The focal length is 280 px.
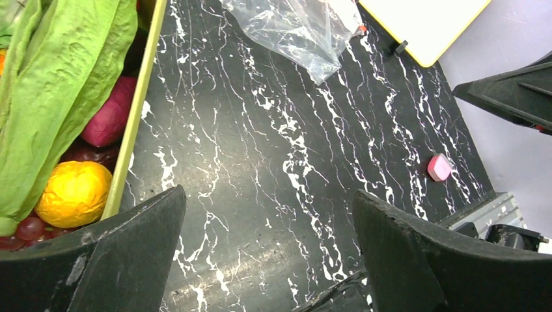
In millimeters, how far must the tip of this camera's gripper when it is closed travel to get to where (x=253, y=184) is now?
285

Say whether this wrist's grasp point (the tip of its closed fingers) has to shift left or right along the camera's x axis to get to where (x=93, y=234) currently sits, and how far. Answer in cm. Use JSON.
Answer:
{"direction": "left", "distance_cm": 5.2}

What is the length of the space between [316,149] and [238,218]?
186 mm

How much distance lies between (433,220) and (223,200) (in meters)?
0.440

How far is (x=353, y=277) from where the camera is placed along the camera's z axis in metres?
0.466

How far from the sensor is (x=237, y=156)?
1.422 feet

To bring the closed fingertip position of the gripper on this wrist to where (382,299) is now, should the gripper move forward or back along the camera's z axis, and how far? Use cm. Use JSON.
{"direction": "back", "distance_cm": 4.1}

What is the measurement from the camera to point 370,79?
1.956 feet

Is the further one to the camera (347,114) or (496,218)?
(496,218)

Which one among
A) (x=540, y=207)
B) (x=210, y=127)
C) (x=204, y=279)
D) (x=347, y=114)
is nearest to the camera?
(x=204, y=279)

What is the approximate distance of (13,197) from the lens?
7.56 inches

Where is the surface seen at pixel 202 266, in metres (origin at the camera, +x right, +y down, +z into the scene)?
(-0.092, 0.144, 0.376)

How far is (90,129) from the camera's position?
0.805 ft

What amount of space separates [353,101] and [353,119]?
1.64 inches

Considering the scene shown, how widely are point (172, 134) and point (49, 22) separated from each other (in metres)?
0.206

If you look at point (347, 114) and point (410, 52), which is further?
point (410, 52)

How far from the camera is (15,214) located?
0.195 m

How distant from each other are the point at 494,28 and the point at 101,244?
856 mm

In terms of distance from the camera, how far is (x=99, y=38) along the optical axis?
23.2cm

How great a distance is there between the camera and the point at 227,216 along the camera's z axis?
0.406 metres

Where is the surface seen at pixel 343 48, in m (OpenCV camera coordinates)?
(0.147, -0.224, 0.569)

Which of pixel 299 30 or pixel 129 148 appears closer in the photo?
pixel 129 148

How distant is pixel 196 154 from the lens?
16.09 inches

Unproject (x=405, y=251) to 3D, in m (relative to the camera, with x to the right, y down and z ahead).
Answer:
(0.043, 0.029, 0.089)

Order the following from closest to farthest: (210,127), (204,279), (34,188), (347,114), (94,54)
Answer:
(34,188) → (94,54) → (204,279) → (210,127) → (347,114)

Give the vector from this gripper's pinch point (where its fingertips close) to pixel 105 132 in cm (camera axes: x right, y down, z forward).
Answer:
(-14.7, -4.2, 10.3)

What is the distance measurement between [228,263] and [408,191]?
0.386 m
